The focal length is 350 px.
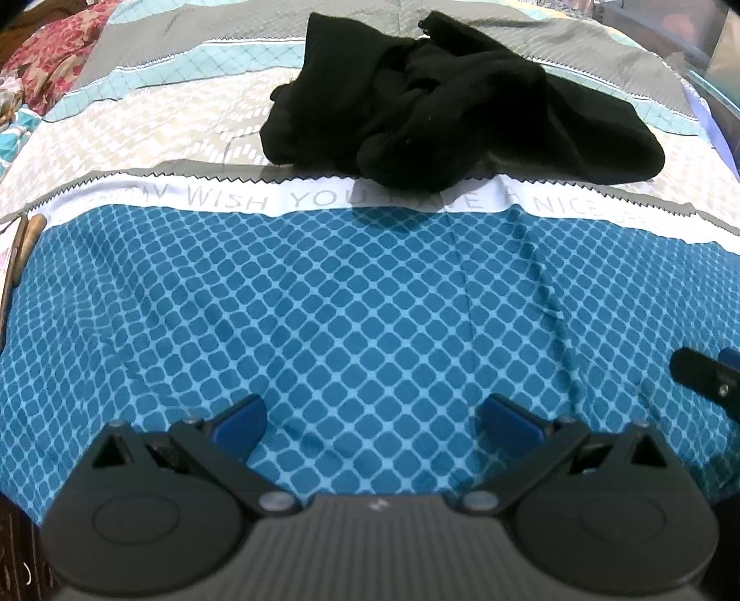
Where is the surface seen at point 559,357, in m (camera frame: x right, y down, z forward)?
(0.096, 0.021, 0.165)

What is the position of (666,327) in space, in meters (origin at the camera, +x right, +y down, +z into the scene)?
(0.202, 0.006, 0.181)

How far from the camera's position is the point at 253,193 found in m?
0.223

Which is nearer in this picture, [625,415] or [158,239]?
[625,415]

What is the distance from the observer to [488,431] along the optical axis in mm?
137

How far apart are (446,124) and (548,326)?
0.128 m

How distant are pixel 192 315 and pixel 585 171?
1.049 ft

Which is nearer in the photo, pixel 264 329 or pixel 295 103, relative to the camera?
pixel 264 329

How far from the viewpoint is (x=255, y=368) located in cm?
15.6

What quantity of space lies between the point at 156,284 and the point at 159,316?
0.024m

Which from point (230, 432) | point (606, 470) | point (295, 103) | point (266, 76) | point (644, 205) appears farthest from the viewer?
point (266, 76)

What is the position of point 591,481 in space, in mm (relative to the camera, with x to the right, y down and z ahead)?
(46, 35, 58)

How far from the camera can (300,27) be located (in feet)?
1.287

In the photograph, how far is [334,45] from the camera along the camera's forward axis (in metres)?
0.192

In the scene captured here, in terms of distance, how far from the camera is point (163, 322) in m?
0.162

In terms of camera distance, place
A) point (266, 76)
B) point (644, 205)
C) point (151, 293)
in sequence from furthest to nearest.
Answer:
point (266, 76) → point (644, 205) → point (151, 293)

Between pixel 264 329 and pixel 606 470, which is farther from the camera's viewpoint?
pixel 264 329

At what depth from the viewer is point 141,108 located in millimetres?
320

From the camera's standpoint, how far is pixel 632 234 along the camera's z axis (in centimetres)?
22.1

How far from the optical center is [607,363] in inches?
6.53

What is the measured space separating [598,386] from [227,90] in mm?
471

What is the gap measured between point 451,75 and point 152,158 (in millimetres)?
258

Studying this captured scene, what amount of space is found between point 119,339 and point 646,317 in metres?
0.326
